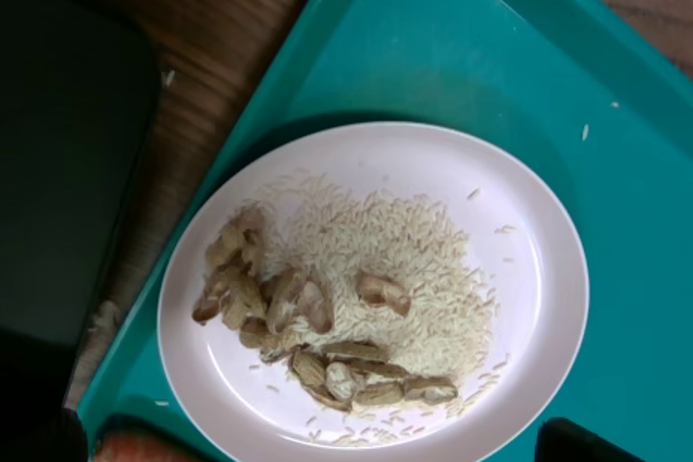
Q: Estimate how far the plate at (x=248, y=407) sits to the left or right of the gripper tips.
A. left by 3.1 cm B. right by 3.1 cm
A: A
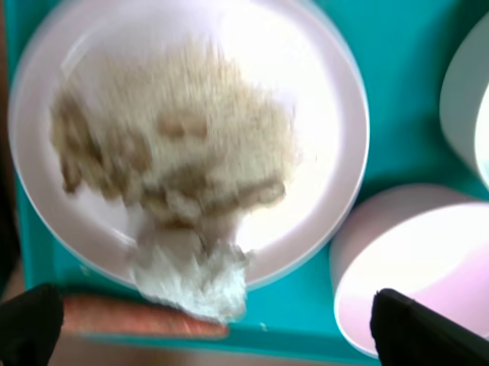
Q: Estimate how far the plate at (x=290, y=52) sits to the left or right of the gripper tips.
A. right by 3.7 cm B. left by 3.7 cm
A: A
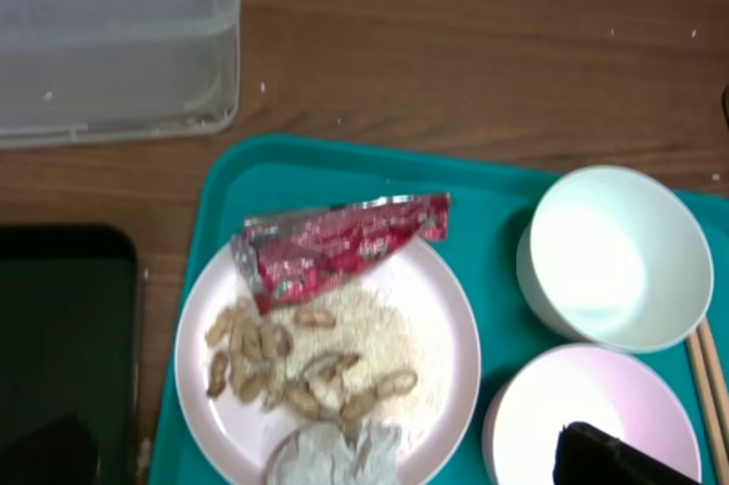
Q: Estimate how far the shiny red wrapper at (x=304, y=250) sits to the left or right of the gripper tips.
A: left by 1.3 cm
